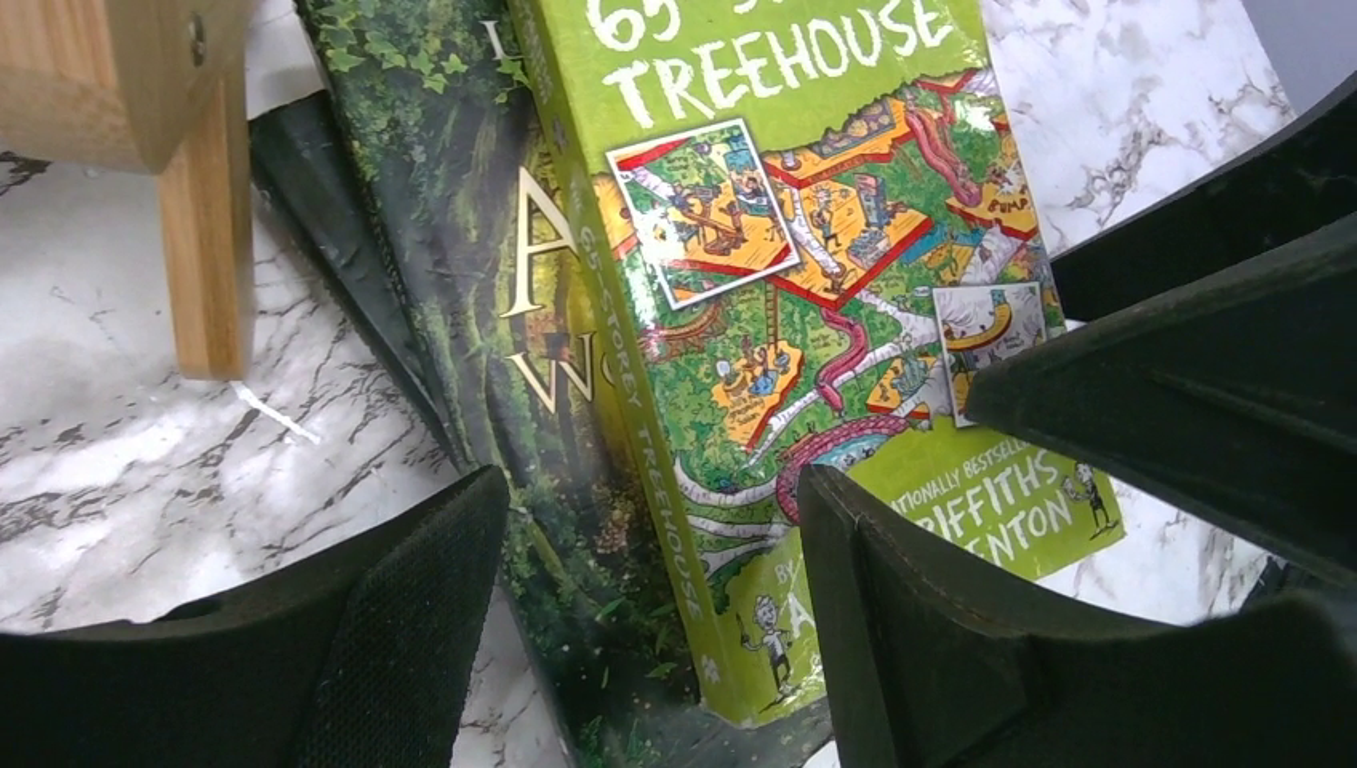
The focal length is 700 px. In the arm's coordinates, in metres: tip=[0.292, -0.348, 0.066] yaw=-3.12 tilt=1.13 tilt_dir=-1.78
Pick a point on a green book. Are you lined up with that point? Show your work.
Green book: pixel (804, 212)
Spot straight below the gripper: (615, 484)
Gap right in the image ~ 0.038 m
Gap up in the image ~ 0.067 m
Image right, in the arm's axes = (cos(yaw), sin(yaw)) = (cos(-3.12), sin(-3.12)) = (-1.000, -0.022)
Image up, in the arm's axes = (-sin(yaw), cos(yaw)) = (0.022, -1.000)
Move = gap right * image right + gap up * image up = 0.038 * (-1.000, -0.022) + 0.067 * (0.022, -1.000) = (-0.037, -0.068) m
Goal = tip + move = (0.292, -0.348) + (-0.037, -0.068) = (0.255, -0.416) m
Length of the move = sqrt((-0.037)**2 + (-0.068)**2) = 0.077 m
Lined up (within 0.02 m)? 0.077 >= 0.02, so no
